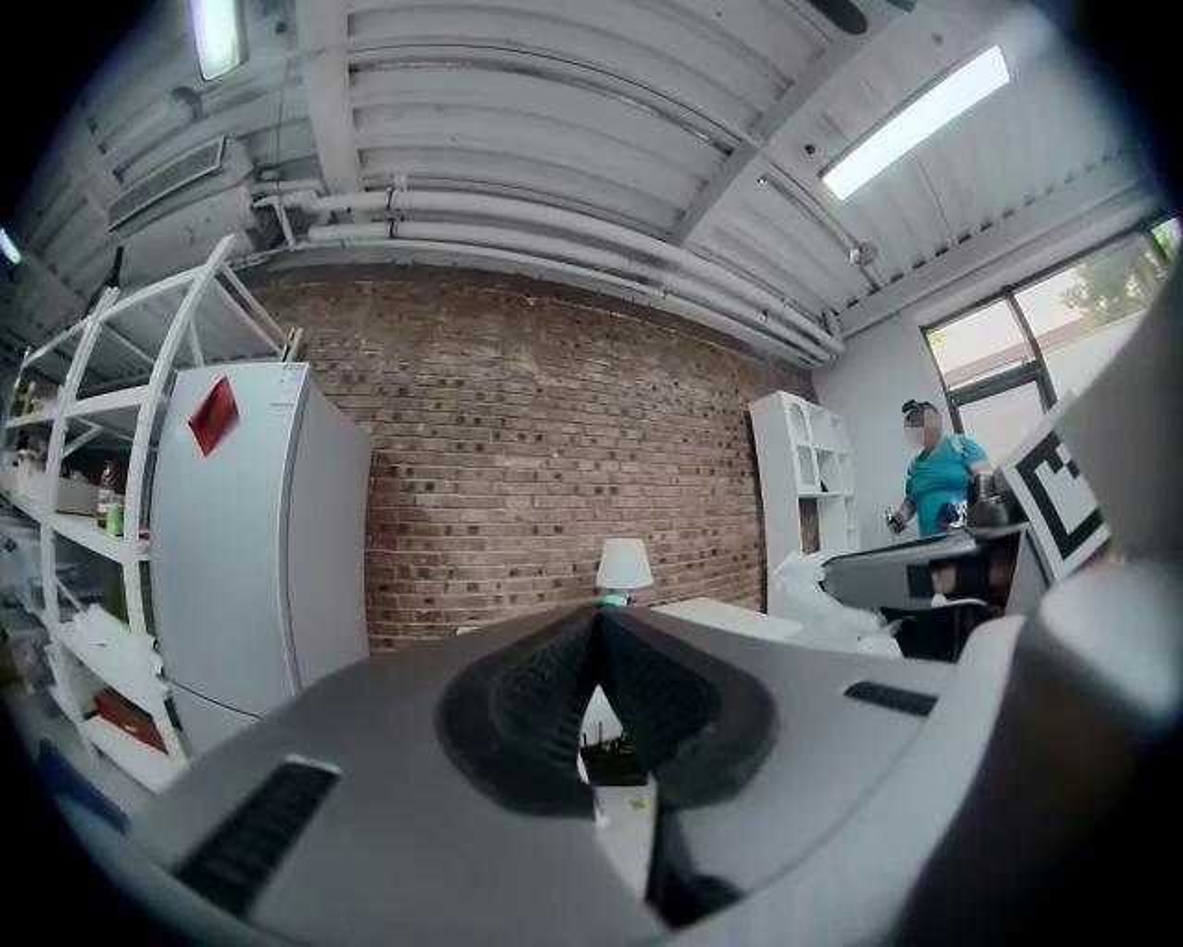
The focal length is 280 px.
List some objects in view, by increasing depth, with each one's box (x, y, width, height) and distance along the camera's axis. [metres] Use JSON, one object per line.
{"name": "white table lamp", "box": [597, 538, 55, 65], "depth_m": 0.944}
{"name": "white bookshelf", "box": [749, 392, 111, 185], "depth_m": 1.510}

